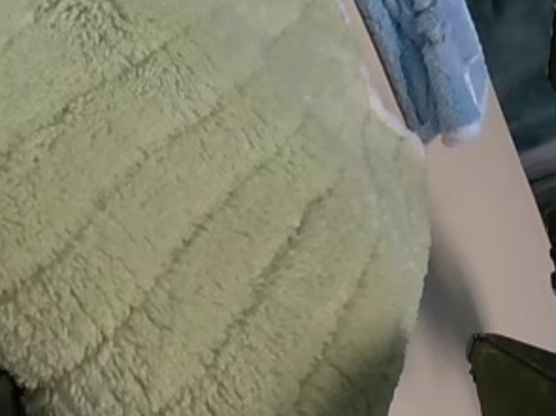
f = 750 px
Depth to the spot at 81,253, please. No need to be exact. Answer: 4 in.
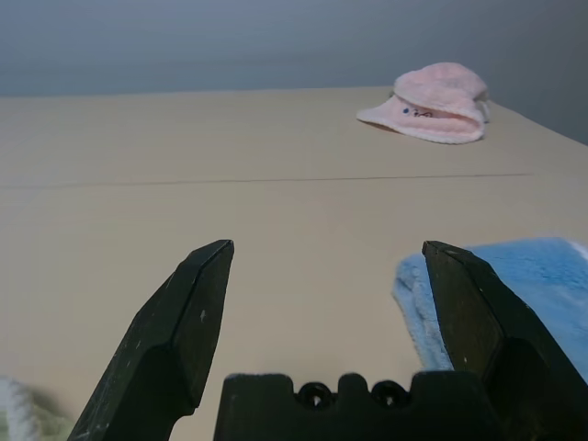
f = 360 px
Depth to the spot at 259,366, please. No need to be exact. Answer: 8 in.
